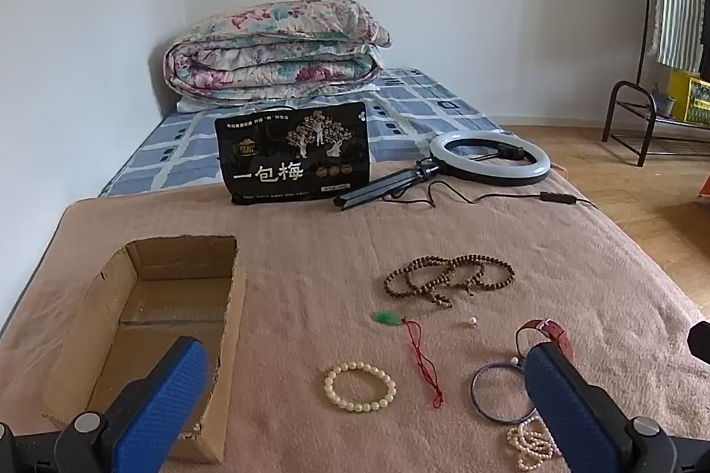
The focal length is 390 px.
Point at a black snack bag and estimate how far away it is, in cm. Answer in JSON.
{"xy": [283, 153], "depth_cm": 57.9}
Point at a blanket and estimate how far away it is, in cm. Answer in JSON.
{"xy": [297, 49], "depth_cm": 111.7}
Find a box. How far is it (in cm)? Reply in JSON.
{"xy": [158, 291], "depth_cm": 43.2}
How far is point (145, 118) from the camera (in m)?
0.993
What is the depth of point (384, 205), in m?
0.606
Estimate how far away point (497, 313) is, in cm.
40.9
